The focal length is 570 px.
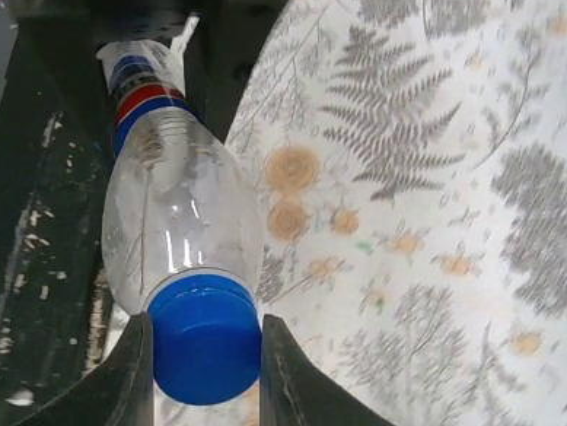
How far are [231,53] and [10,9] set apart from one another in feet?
0.24

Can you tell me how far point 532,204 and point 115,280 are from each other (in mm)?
308

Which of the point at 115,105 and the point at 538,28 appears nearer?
the point at 115,105

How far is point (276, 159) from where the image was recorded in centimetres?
43.1

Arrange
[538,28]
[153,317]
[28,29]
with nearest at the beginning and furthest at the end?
[153,317] < [28,29] < [538,28]

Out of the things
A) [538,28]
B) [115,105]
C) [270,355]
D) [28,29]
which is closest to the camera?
[270,355]

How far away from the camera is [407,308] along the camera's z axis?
37.3 centimetres

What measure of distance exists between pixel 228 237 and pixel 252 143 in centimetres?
27.7

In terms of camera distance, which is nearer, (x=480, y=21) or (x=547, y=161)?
(x=547, y=161)

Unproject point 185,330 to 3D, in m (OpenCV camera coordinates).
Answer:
(-0.024, 0.028, 0.135)

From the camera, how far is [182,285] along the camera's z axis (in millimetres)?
145

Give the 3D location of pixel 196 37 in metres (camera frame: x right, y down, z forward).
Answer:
(-0.034, -0.067, 0.222)

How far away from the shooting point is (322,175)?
0.42 meters

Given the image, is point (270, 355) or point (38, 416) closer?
point (38, 416)

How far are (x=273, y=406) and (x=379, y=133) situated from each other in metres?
0.35

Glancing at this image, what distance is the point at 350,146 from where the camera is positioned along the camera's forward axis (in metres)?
0.43

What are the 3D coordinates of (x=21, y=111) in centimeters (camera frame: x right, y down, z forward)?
(-22.6, -8.8, 47.8)

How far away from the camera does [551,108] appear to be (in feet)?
1.40

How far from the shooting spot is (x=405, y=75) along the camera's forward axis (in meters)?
0.45

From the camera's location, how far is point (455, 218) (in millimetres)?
397

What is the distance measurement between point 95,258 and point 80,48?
267mm

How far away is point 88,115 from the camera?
0.674 feet
